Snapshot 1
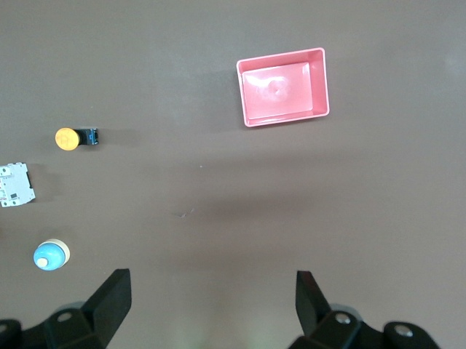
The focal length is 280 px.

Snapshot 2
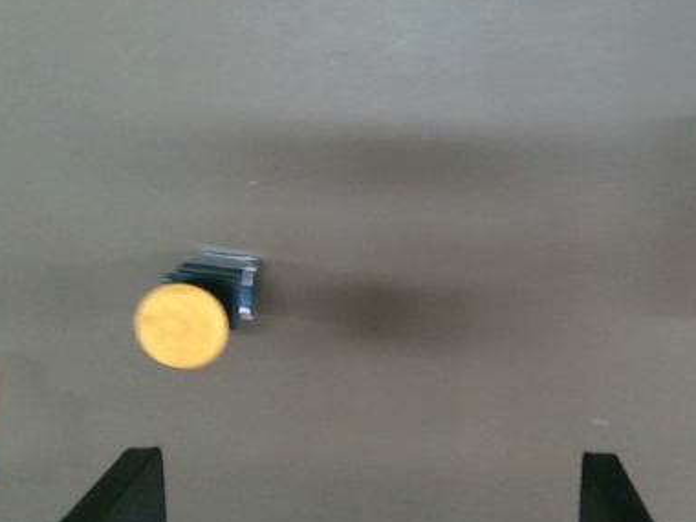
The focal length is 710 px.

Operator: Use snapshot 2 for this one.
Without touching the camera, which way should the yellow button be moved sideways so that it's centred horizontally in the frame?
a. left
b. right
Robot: b. right
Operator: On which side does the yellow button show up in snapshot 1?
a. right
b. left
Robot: b. left
